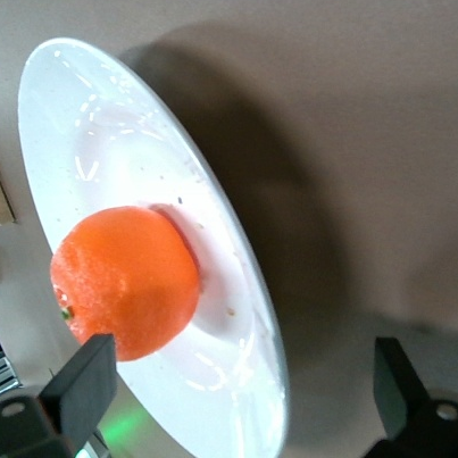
Query: Quick check: the orange at [124, 275] wider than 2.9 cm? True or false?
Result: true
Query: Seen from the camera, which is farther off, the plate or the orange at [124, 275]? Tell me briefly.
Result: That would be the plate.
